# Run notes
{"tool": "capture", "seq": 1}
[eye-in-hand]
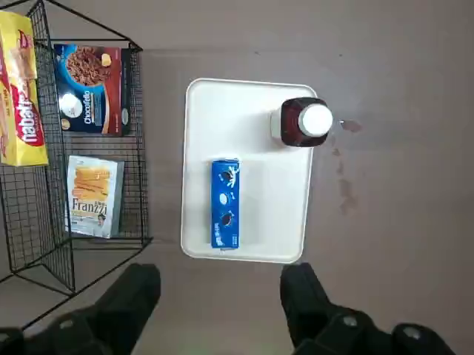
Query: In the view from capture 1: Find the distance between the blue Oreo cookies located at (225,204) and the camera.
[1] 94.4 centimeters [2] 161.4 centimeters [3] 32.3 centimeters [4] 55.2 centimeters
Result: 4
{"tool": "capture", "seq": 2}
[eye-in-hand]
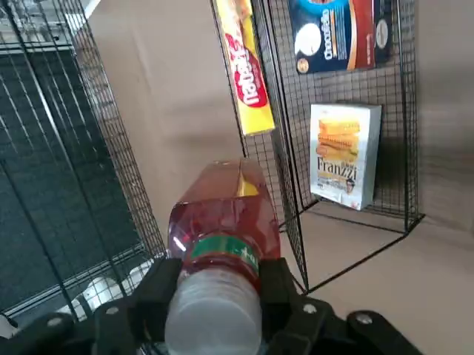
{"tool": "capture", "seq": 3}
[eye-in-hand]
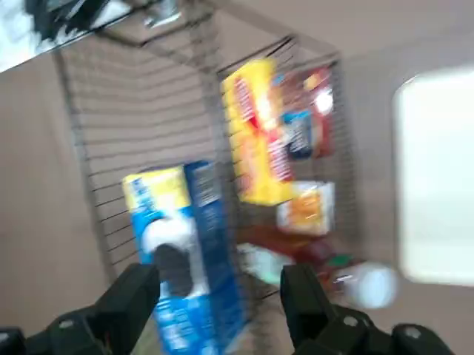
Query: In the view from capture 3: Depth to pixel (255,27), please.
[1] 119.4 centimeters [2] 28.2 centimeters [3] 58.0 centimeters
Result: 3
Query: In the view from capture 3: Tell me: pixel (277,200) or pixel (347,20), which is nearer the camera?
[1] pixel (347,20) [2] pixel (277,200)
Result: 2
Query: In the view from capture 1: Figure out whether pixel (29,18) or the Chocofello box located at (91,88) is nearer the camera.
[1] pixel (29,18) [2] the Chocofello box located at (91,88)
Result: 1
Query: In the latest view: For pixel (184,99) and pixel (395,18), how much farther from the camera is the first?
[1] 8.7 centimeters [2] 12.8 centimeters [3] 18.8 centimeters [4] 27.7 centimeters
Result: 3
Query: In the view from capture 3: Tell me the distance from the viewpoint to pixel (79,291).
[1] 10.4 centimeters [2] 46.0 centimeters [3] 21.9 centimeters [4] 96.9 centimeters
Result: 4
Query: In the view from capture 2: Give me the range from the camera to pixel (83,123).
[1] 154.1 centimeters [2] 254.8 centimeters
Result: 1
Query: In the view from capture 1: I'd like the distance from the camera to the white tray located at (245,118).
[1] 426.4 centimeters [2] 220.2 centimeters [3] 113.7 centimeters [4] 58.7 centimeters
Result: 4
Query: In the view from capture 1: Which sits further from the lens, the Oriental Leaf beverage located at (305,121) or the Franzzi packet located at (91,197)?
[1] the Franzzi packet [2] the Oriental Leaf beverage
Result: 1
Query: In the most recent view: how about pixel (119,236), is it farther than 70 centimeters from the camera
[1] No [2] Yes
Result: 2
